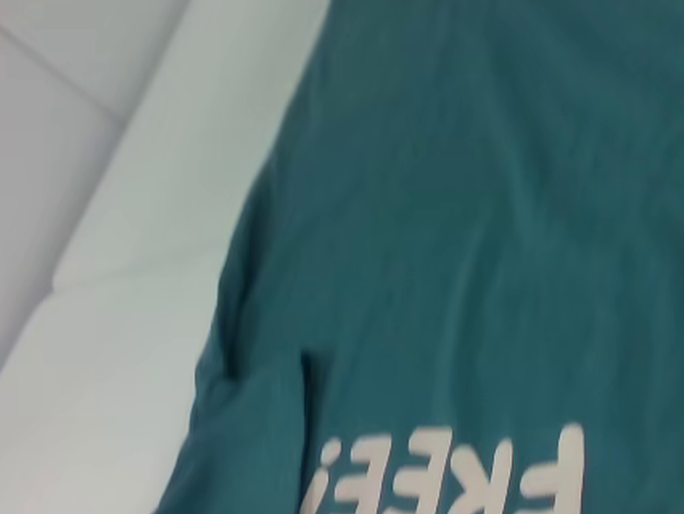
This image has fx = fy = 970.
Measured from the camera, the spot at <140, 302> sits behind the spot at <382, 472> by 323 millimetres.
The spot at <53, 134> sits 1033 millimetres from the camera.
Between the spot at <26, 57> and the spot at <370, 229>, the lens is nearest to the spot at <370, 229>.
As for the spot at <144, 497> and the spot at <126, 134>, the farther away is the spot at <126, 134>.
